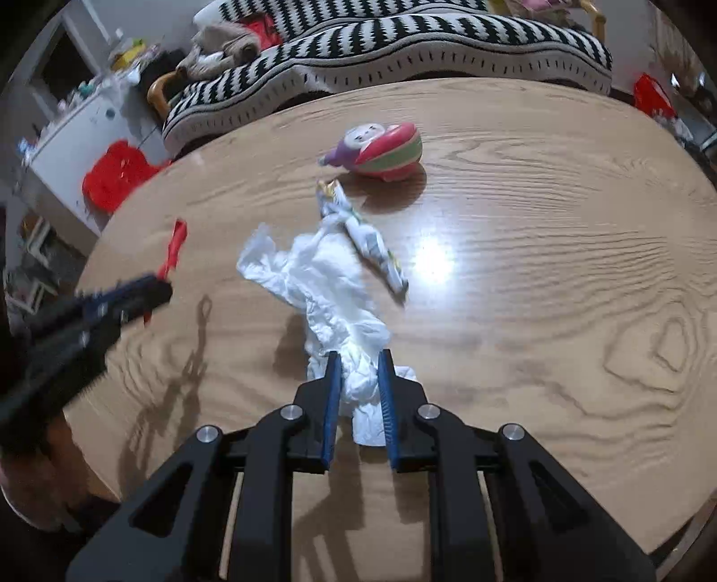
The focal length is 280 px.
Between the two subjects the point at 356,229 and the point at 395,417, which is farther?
the point at 356,229

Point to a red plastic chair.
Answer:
[116,179]

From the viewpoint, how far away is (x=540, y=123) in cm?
21.0

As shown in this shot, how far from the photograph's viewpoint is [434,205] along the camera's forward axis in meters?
0.190

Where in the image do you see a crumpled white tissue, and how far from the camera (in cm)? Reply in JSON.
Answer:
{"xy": [322, 278], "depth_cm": 13.8}

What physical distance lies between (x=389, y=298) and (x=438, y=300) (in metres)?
0.030

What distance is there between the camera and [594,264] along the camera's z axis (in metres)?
0.136

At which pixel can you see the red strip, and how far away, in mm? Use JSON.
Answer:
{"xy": [177, 244], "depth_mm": 161}

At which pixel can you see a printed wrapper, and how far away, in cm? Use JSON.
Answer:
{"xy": [372, 242], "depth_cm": 17.6}

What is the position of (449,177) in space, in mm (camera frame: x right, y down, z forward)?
(73, -94, 199)

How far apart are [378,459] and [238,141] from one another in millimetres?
438

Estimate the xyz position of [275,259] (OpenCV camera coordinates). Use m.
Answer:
(-0.044, -0.018, 0.139)

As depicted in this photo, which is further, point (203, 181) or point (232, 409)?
point (203, 181)

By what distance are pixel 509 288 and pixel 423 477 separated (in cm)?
11.8

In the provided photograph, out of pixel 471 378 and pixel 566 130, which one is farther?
pixel 566 130

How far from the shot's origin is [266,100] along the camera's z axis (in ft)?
2.162

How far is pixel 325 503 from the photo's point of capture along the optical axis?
4.69 inches

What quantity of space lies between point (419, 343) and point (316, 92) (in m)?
0.804

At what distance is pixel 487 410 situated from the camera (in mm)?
122

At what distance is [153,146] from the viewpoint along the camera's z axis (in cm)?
106.1

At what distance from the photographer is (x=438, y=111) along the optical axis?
9.90 inches
